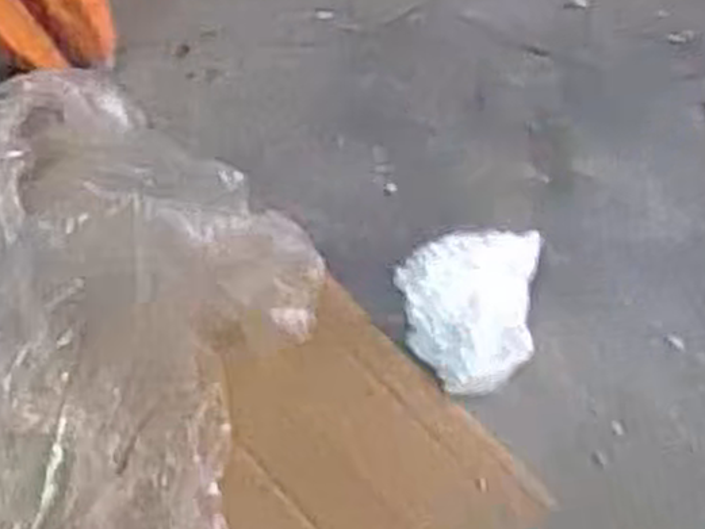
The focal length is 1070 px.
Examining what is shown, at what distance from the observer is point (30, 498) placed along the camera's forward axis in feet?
2.192

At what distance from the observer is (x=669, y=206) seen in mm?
766

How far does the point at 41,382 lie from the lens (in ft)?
2.211

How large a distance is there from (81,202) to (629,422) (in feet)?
1.264

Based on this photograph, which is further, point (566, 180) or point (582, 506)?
point (566, 180)

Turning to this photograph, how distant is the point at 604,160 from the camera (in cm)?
78.5

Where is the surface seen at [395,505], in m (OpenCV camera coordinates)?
(0.028, 0.159, 0.699)

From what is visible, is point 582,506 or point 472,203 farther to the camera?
point 472,203

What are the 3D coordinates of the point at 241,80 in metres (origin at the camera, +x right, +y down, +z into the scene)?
(-0.084, -0.140, 0.828)

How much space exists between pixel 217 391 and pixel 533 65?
348 millimetres

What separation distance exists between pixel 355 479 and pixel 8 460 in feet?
0.714

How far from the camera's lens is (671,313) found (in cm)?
73.5

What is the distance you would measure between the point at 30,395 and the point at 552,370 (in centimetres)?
34.1

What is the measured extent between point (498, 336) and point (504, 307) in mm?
19

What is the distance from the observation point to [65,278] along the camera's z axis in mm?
679

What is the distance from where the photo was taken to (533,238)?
708 millimetres

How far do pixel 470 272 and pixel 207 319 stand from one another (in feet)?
0.570

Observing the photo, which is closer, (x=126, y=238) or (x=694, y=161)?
(x=126, y=238)

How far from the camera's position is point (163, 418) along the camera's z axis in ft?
2.243

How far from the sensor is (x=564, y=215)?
77.1 centimetres

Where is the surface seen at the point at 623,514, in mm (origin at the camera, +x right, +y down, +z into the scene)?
(178, 165, 691)
